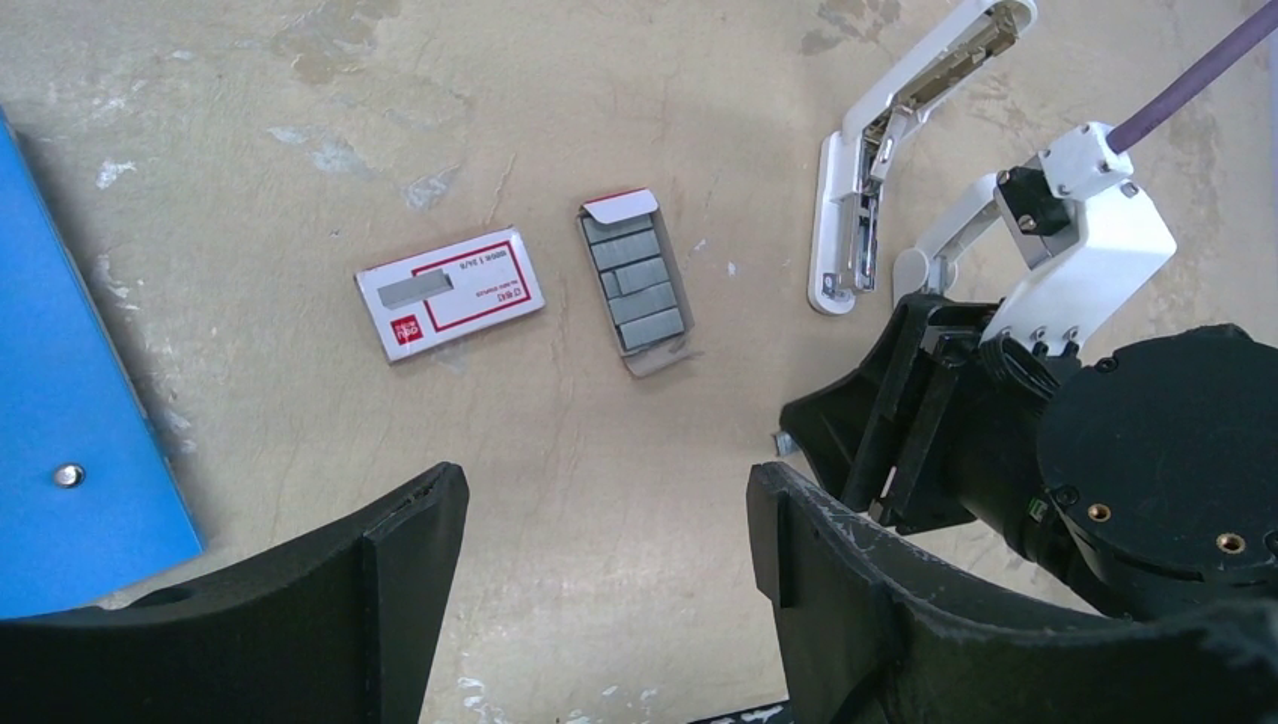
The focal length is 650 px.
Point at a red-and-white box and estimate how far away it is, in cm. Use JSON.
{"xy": [454, 290], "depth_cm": 26.5}
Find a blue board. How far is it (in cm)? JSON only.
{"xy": [95, 534], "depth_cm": 20.7}
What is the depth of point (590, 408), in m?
0.30
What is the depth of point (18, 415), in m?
0.20
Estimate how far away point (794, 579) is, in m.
0.12
